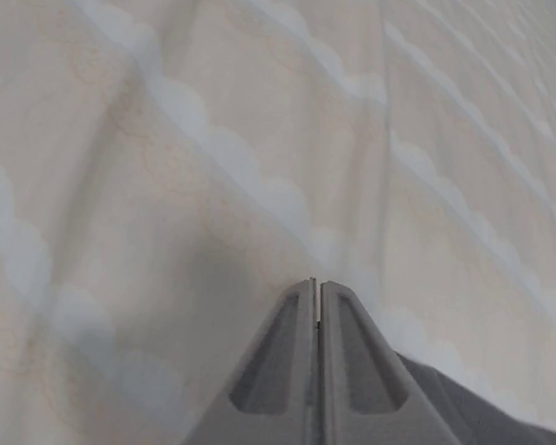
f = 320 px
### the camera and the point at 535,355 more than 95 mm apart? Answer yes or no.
yes

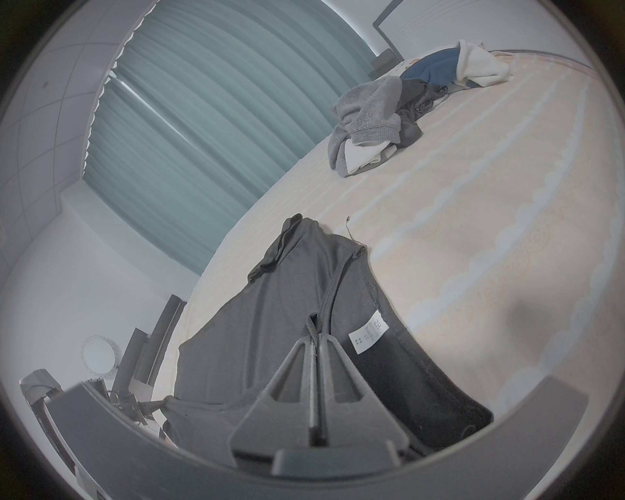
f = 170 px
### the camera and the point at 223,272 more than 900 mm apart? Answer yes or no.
no

